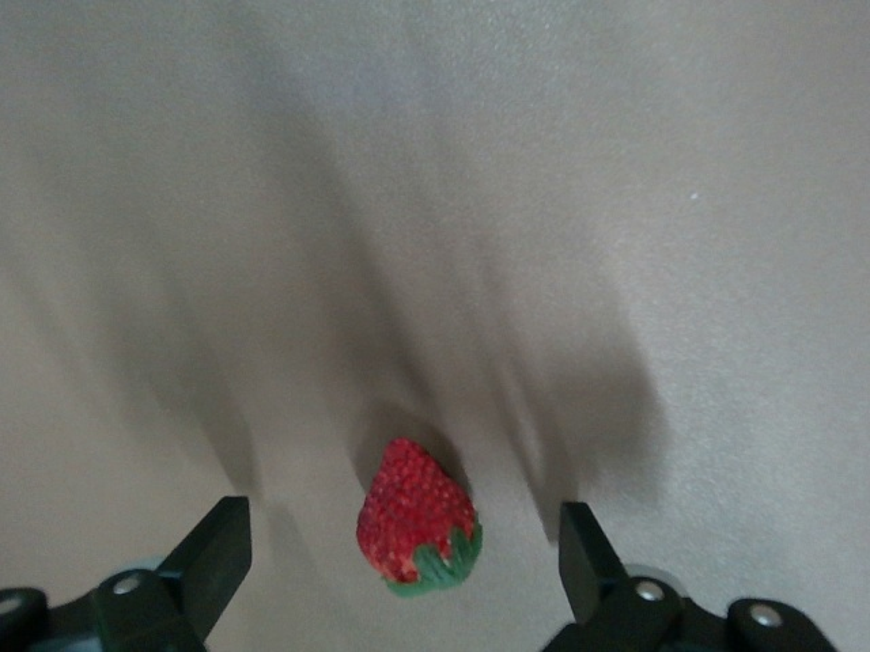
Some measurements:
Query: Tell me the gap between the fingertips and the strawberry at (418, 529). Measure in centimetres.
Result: about 3.1 centimetres
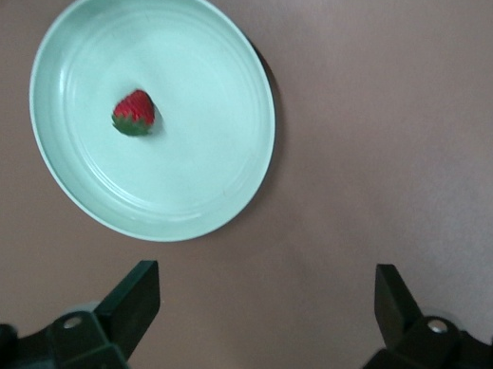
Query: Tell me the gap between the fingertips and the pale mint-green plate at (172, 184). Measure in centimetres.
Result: about 17.4 centimetres
